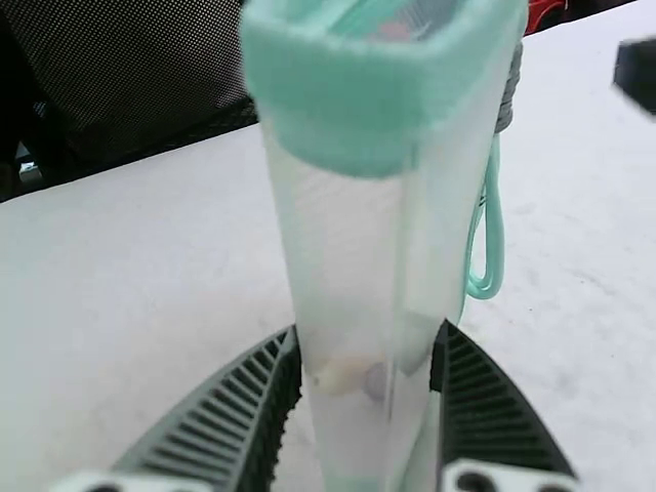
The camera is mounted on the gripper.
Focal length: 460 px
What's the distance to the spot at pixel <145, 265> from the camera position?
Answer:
0.344 meters.
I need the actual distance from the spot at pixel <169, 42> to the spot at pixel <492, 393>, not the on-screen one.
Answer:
0.558 meters.
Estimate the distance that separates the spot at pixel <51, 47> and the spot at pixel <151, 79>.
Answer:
0.104 meters.
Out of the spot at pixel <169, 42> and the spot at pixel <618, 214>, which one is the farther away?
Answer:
The spot at pixel <169, 42>.
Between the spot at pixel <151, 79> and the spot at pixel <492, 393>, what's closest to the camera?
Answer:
The spot at pixel <492, 393>.
